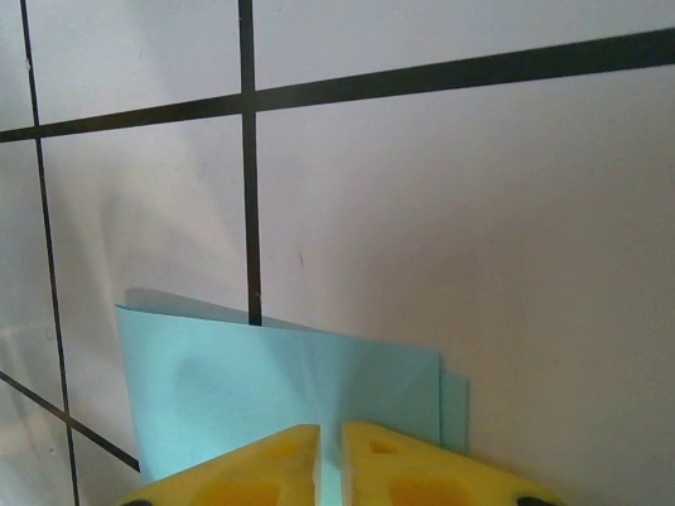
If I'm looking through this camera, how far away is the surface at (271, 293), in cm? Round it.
The camera is 10 centimetres from the surface at (271, 293).

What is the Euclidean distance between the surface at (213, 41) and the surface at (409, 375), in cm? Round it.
Somewhere around 8 centimetres.

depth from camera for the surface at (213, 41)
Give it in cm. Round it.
I'd say 10 centimetres.

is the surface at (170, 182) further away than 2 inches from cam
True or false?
true

